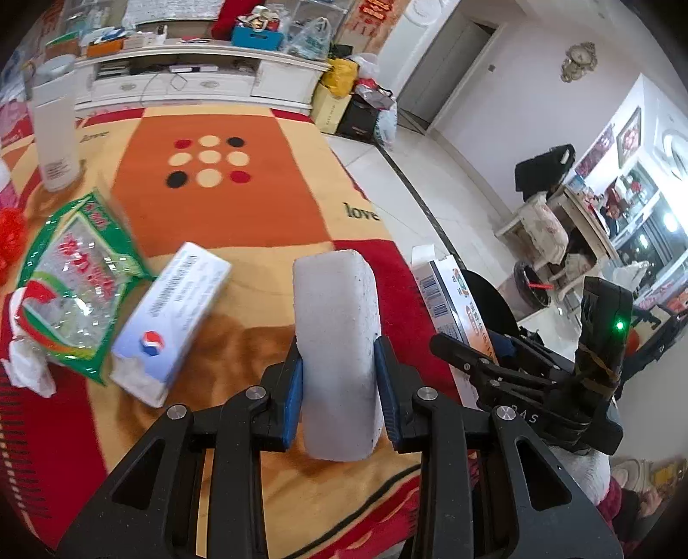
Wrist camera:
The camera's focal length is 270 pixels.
Q1. Given the spot at (444, 163) and the worktop seen at (267, 202), return the one closer to the camera. Return JSON.
A1. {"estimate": "worktop seen at (267, 202)"}

Q2. How far back from the lens is the chunky white foam block (mm)? Return JSON.
A2. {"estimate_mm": 87}

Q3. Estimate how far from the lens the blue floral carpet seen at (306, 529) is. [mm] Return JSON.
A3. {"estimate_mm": null}

Q4. Taking the spot at (145, 134) as the closer one, how much farther is the spot at (468, 250) (mm)? Return JSON.
A4. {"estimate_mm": 1258}

Q5. What's the range from the camera to the white-and-blue carton seen at (172, 331) (mm)? Return JSON.
A5. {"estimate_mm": 152}

